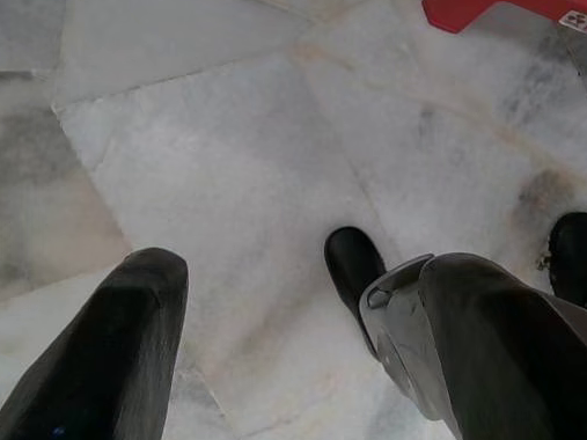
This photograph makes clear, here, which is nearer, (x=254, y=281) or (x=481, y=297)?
(x=481, y=297)

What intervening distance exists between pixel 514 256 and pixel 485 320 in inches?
25.08

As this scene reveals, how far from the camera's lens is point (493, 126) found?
646mm

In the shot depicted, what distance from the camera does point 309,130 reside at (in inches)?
25.41

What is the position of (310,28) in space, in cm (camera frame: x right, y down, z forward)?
(2.3, -25.4, 64.0)

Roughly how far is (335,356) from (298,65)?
39.8 cm

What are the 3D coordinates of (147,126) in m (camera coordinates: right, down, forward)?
(-0.200, -0.127, 0.646)

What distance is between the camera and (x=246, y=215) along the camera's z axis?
649mm

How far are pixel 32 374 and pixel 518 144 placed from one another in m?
0.686

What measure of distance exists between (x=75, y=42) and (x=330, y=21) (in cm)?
34.7

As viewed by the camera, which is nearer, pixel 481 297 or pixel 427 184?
pixel 481 297

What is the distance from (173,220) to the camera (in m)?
0.650

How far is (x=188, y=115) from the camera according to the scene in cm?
64.5

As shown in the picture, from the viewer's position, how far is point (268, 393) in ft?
2.141

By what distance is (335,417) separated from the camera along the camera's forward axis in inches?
25.62

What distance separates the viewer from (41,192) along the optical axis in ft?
2.137

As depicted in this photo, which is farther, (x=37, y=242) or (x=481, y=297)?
(x=37, y=242)

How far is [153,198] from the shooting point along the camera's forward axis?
2.129ft

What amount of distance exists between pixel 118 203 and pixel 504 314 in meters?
0.640

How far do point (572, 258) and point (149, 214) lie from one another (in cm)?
56.5

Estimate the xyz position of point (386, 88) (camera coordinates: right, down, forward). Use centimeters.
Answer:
(12.3, -17.5, 64.3)
